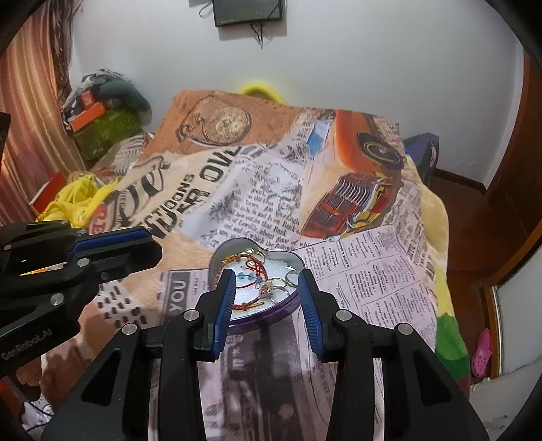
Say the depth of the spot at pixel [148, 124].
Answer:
It's about 143.0 centimeters away.
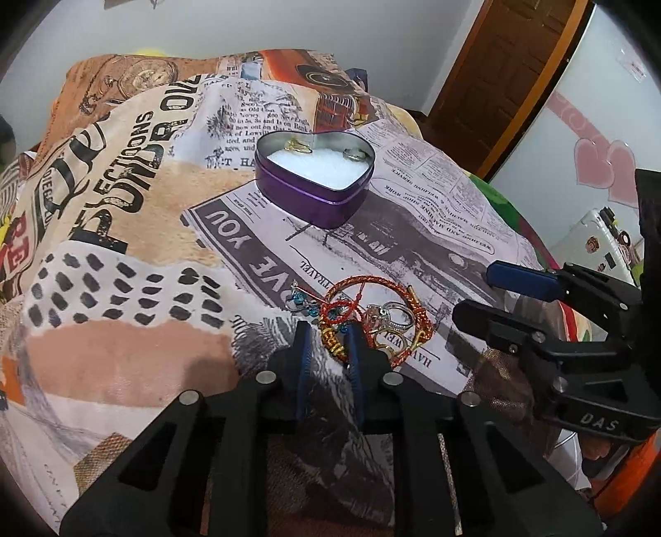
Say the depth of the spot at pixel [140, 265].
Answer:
It's about 11.3 centimeters away.
